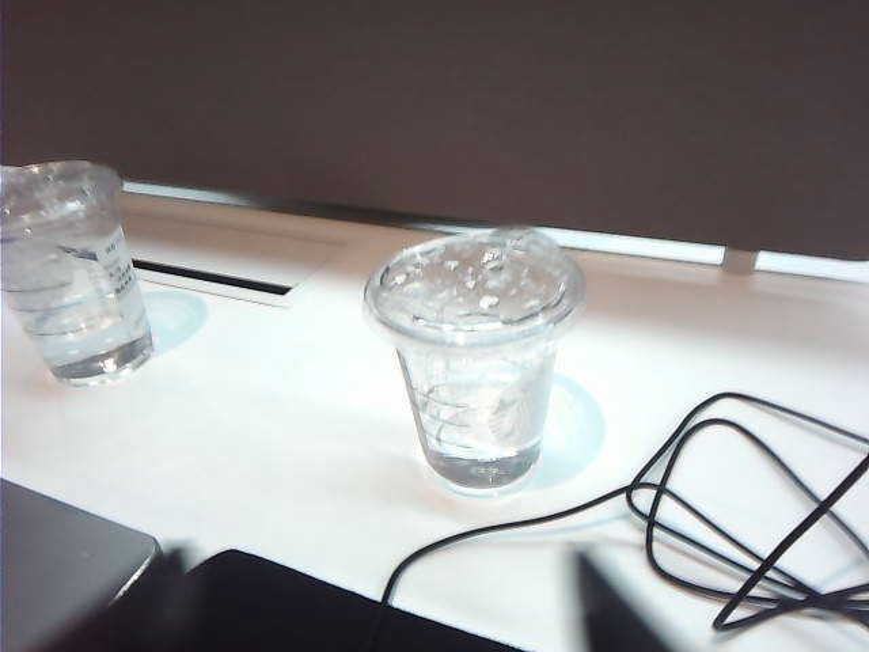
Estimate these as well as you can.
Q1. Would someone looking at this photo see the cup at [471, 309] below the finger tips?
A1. No.

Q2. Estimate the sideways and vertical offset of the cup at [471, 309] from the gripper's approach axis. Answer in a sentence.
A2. The sideways and vertical offset from the gripper's axis to the cup at [471, 309] is 1.8 cm right and 4.5 cm down.

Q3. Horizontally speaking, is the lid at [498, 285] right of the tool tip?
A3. Yes.

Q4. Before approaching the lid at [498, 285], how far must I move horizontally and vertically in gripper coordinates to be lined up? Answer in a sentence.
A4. The sideways and vertical offset from the gripper's axis to the lid at [498, 285] is 3.0 cm right and 4.2 cm down.

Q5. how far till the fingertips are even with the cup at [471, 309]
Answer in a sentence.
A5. The forward offset of the cup at [471, 309] from the gripper's fingertips along the approach axis is 15.7 cm.

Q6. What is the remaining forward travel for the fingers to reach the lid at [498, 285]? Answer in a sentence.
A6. The forward offset of the lid at [498, 285] from the gripper's fingertips along the approach axis is 17.2 cm.

